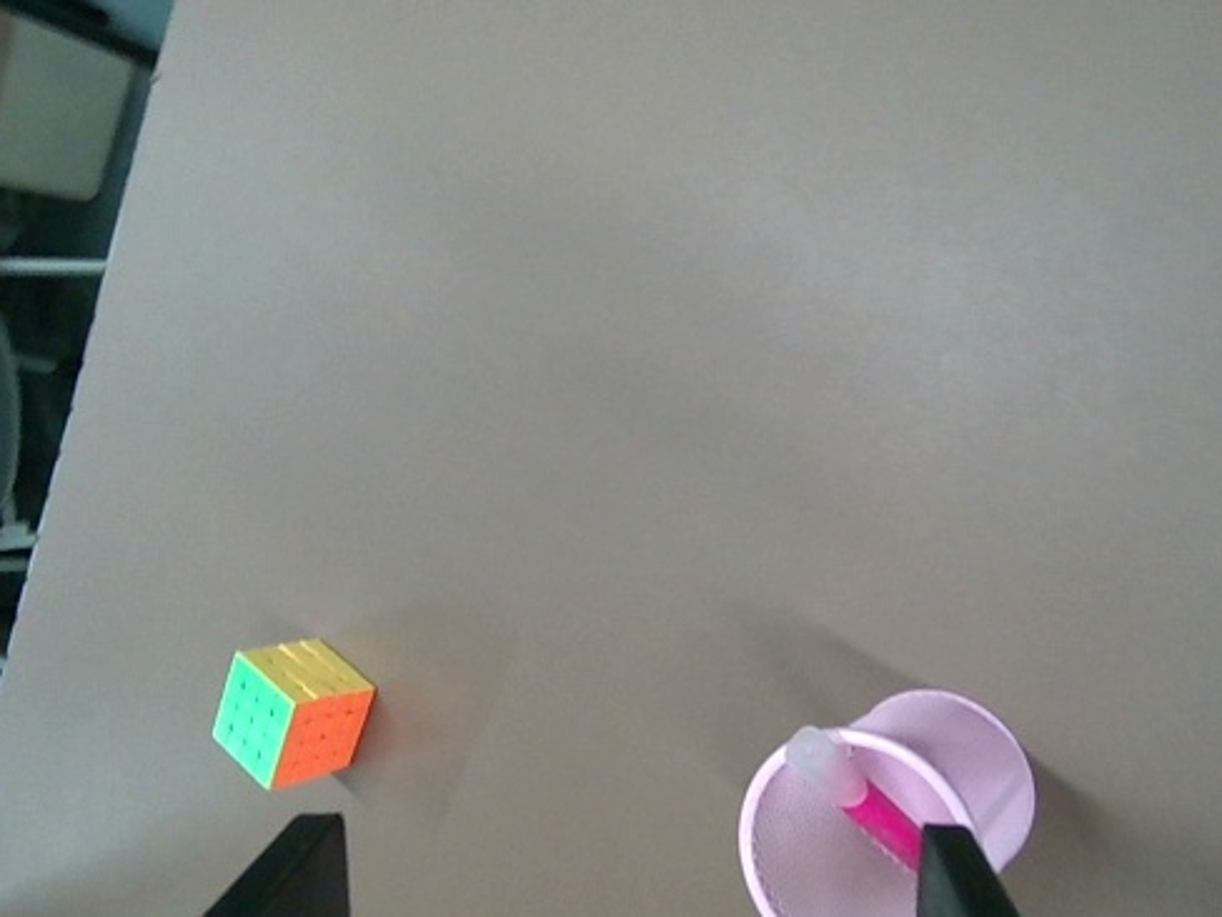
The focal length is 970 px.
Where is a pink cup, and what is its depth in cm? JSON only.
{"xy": [947, 740], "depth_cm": 36.9}
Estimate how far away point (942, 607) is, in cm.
41.4
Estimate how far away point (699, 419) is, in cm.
47.3
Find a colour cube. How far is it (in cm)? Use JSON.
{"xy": [294, 712], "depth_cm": 54.5}
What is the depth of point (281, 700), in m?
0.548
